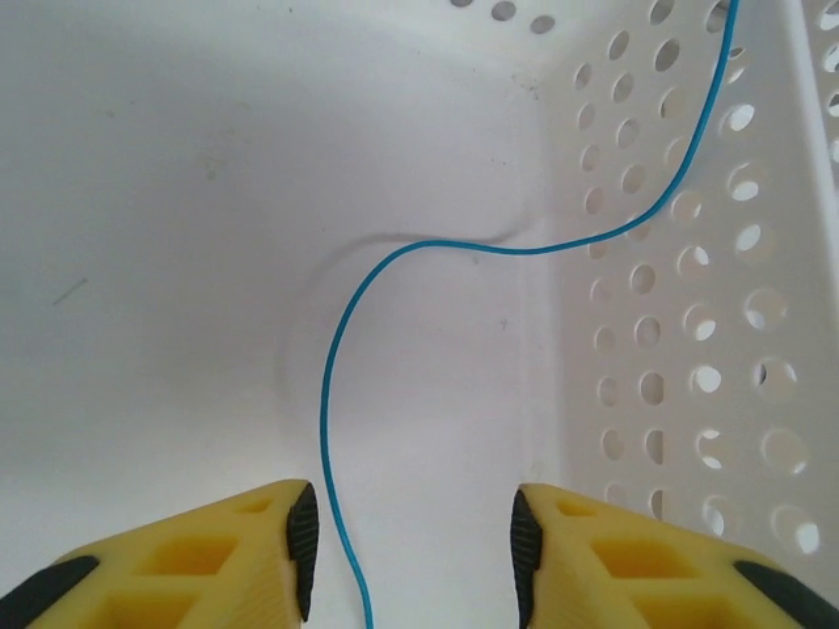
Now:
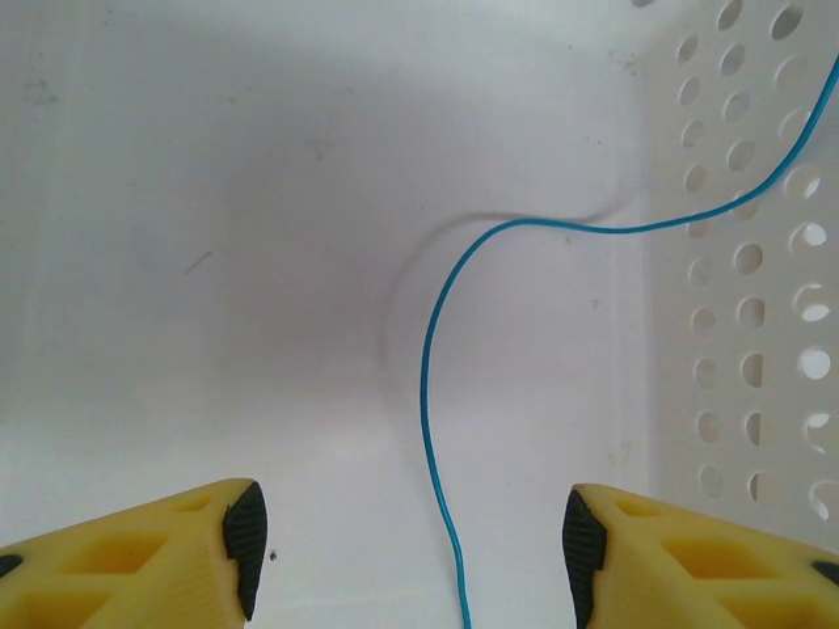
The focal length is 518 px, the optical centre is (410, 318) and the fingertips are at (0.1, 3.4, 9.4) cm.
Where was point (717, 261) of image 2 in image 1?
[616, 281]
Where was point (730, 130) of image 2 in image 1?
[623, 155]
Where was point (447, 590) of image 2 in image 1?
[348, 617]
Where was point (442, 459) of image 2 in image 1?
[341, 483]
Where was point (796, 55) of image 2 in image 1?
[677, 86]
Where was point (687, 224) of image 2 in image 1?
[588, 245]
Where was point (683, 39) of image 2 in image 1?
[579, 67]
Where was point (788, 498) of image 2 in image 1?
[685, 514]
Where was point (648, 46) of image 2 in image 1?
[548, 72]
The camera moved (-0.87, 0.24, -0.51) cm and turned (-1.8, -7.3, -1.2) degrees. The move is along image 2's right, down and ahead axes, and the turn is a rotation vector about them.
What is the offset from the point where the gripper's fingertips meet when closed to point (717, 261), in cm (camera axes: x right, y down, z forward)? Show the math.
Match in image 1: (616, 281)
Lens distortion: small, but there's too little parallax to triangulate reliably
Depth ≈ 14.0 cm
Right of the camera = (x − centre x) × depth / focal length = (717 − 410) × 14.0 / 518 = 8.3 cm
Down from the camera = (y − centre y) × depth / focal length = (261 − 318) × 14.0 / 518 = -1.5 cm
From the fingertips = (right, down, depth) − fingertips = (8.3, -1.5, 14.0) − (0.1, 3.4, 9.4) = (8.2, -4.9, 4.6) cm
Would the fingertips close on that exact spot? no
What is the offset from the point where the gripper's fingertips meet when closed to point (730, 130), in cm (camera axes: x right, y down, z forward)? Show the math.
Match in image 1: (623, 155)
Lens distortion: small, but there's too little parallax to triangulate reliably
Depth ≈ 14.1 cm
Right of the camera = (x − centre x) × depth / focal length = (730 − 410) × 14.1 / 518 = 8.7 cm
Down from the camera = (y − centre y) × depth / focal length = (130 − 318) × 14.1 / 518 = -5.1 cm
From the fingertips = (right, down, depth) − fingertips = (8.7, -5.1, 14.1) − (0.1, 3.4, 9.4) = (8.6, -8.5, 4.7) cm
Would the fingertips close on that exact spot? no
